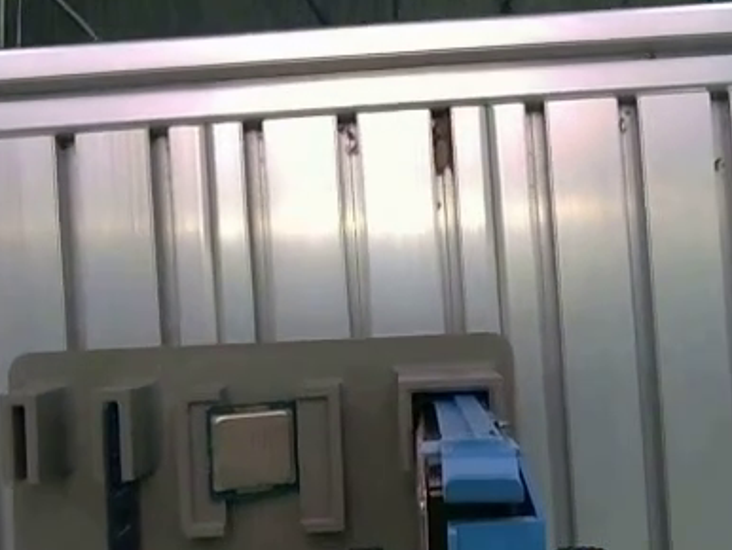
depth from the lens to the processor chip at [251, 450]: 30.0 centimeters
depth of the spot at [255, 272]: 32.6 centimeters
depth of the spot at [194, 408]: 30.4 centimeters
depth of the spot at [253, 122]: 32.8 centimeters
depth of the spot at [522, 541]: 15.4 centimeters
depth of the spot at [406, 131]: 32.1 centimeters
